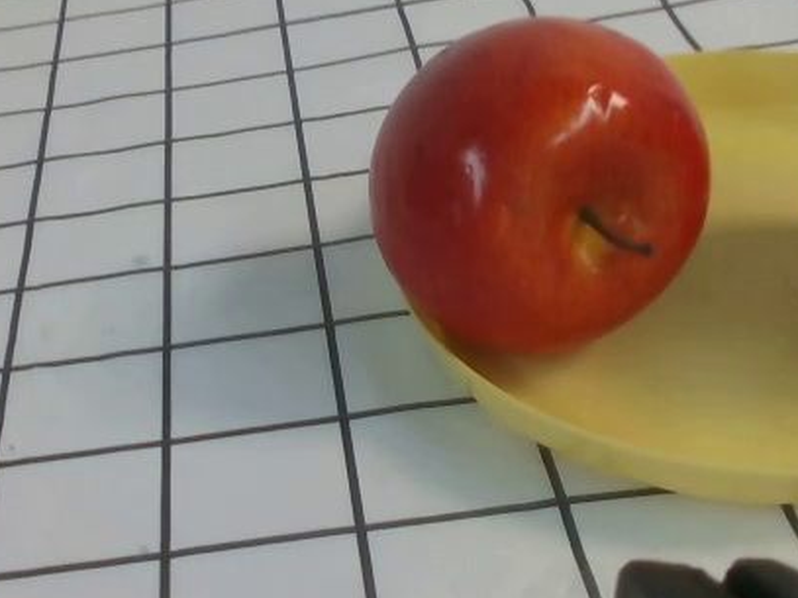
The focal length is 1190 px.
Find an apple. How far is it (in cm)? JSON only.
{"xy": [542, 179], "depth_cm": 26.7}
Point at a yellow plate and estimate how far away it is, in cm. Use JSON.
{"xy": [728, 393], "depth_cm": 30.0}
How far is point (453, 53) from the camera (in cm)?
28.6
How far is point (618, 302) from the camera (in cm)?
28.8
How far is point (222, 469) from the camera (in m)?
0.309
